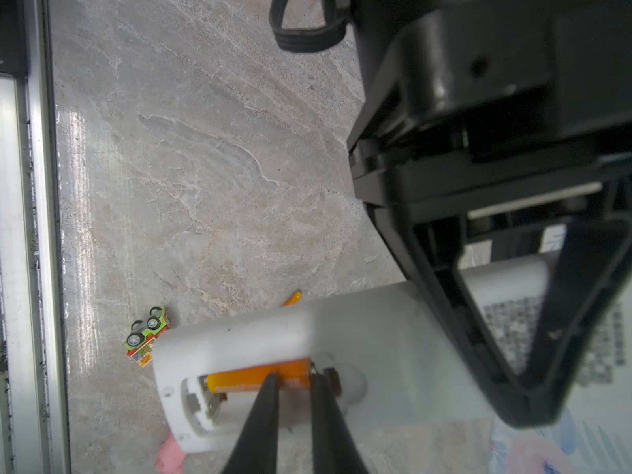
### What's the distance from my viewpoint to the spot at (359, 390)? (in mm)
approx. 95 millimeters

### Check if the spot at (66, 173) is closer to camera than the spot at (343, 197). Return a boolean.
true

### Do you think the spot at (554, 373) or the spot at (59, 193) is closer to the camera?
the spot at (554, 373)

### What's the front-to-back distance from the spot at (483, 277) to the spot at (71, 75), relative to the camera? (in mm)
approx. 151 millimeters

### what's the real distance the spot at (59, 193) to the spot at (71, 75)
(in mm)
approx. 110 millimeters

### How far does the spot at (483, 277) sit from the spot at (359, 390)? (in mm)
approx. 55 millimeters

